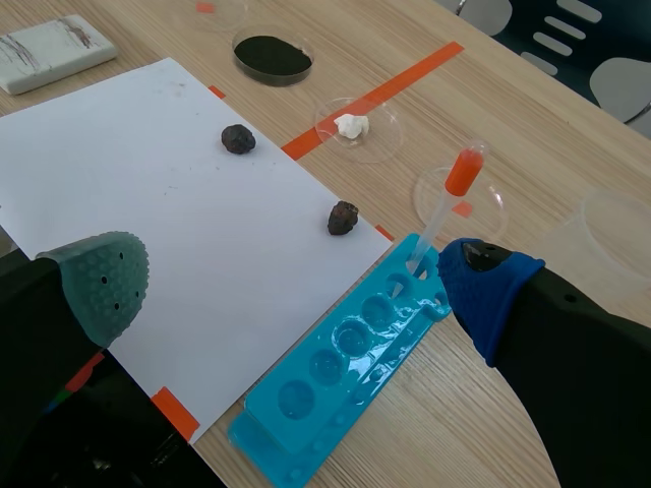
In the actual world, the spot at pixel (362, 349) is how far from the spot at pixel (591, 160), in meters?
Roughly 0.395 m.
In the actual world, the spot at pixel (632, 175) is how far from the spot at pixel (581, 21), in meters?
Roughly 0.747 m.
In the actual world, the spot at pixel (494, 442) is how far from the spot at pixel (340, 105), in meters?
Roughly 0.333 m.
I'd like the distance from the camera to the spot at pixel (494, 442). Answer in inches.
10.8 in or so.
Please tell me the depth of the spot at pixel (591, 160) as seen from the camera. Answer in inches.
The spot at pixel (591, 160) sits about 18.1 in away.
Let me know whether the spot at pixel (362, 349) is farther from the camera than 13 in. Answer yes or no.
No.
